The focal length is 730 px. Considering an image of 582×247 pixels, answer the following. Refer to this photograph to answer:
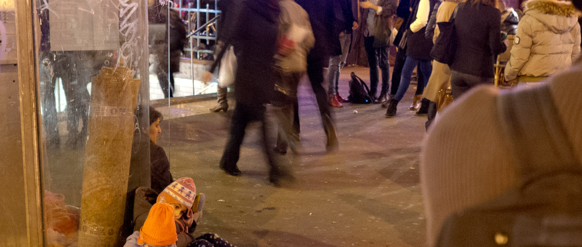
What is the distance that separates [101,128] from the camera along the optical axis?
375 cm

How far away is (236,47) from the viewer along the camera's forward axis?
6.09m

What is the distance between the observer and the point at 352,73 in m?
11.0

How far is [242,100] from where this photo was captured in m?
6.14

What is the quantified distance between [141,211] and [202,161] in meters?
3.06

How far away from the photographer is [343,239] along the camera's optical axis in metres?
4.88

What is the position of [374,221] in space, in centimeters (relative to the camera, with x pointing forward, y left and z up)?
(530, -61, -72)

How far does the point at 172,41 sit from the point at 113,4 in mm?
5484

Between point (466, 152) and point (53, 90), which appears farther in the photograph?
point (53, 90)

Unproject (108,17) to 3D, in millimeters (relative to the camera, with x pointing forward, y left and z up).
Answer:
(3805, 920, 538)

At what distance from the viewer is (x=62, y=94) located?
11.7ft

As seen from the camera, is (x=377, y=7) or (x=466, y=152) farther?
(x=377, y=7)

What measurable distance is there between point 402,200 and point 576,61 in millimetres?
4899

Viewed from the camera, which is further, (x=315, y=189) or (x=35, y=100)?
(x=315, y=189)

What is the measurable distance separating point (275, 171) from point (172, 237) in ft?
8.38

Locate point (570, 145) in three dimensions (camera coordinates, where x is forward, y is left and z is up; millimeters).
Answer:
(904, -355, -28)

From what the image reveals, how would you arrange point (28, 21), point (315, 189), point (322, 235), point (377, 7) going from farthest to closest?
point (377, 7), point (315, 189), point (322, 235), point (28, 21)

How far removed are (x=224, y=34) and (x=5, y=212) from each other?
2892 millimetres

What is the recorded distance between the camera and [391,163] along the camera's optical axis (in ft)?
23.3

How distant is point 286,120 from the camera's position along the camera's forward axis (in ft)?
22.0

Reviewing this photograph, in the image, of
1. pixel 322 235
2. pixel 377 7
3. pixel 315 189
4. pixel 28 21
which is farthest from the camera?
pixel 377 7

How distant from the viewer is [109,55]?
150 inches

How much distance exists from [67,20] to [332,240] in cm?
227
